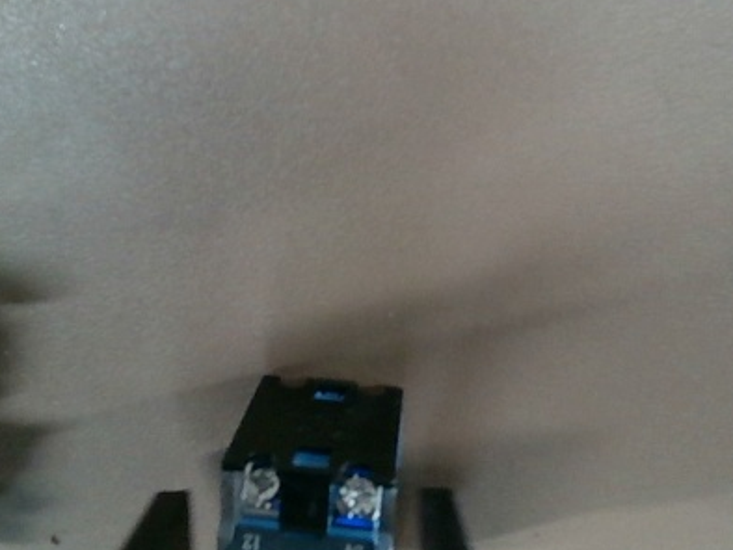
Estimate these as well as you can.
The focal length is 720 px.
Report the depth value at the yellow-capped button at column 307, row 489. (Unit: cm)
12.1
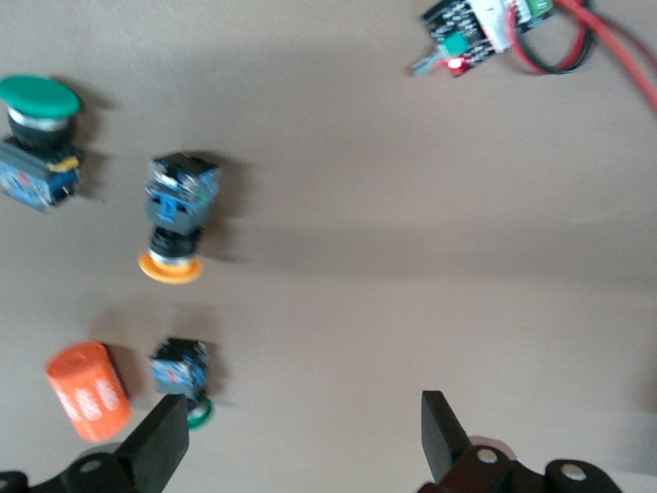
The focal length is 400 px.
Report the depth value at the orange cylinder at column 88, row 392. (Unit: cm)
34.2
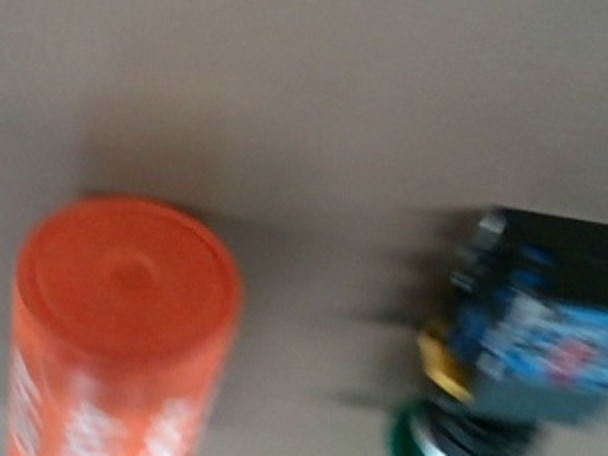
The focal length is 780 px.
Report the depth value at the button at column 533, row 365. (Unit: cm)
17.2
